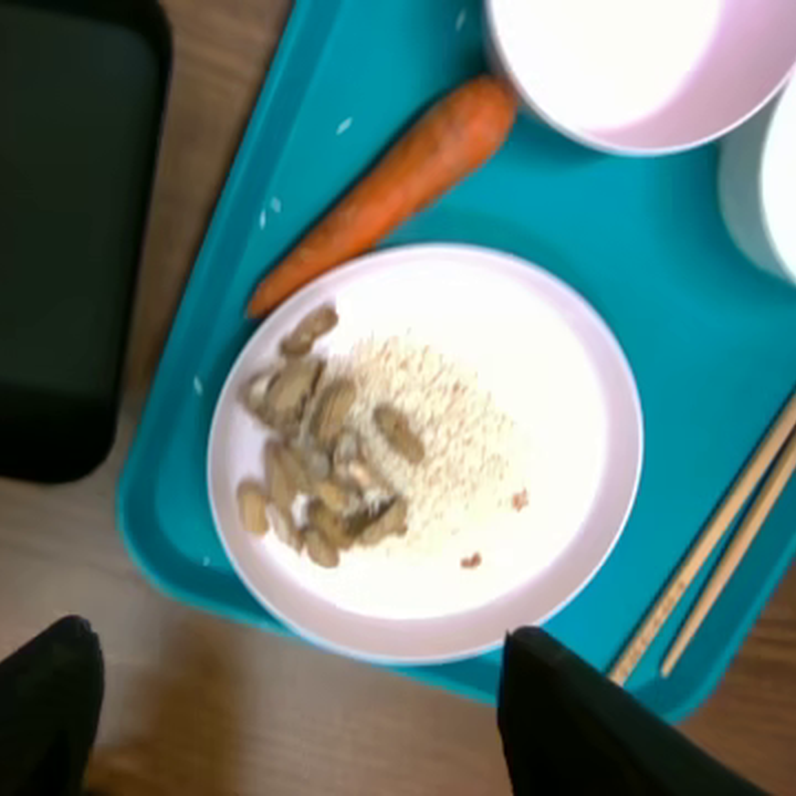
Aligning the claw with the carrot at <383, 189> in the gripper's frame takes 31 mm right and 24 mm up.
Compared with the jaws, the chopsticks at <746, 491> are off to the right.
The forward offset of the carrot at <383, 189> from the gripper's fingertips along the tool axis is 211 mm.
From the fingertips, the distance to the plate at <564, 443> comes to 254 mm.
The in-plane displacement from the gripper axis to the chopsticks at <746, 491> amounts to 208 mm right and 113 mm down.
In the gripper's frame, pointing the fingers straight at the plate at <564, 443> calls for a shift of 117 mm right and 86 mm down.
